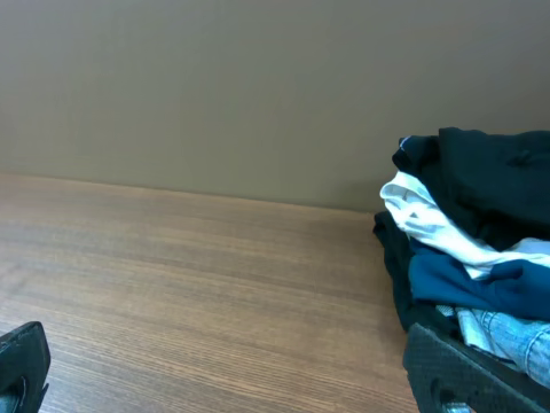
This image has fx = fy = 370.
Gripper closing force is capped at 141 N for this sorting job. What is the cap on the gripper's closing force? 141 N
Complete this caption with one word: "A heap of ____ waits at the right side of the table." Clothes
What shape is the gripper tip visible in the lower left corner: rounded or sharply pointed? Rounded
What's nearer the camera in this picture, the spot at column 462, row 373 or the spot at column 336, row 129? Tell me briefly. The spot at column 462, row 373, I think.
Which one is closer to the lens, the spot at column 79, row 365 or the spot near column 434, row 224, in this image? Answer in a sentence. The spot at column 79, row 365 is nearer.
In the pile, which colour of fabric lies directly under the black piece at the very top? White fabric
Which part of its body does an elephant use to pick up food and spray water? An elephant uses its trunk to pick up food and spray water.
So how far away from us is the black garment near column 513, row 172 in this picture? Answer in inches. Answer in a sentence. The camera is 13.9 in from the black garment near column 513, row 172.
